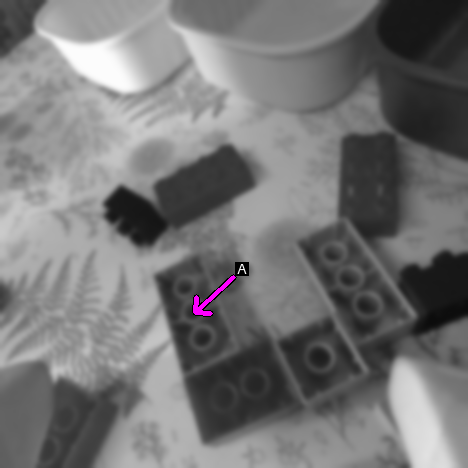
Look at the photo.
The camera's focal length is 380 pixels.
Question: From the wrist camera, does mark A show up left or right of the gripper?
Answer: left

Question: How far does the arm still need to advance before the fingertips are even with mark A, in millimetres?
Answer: ~104 mm

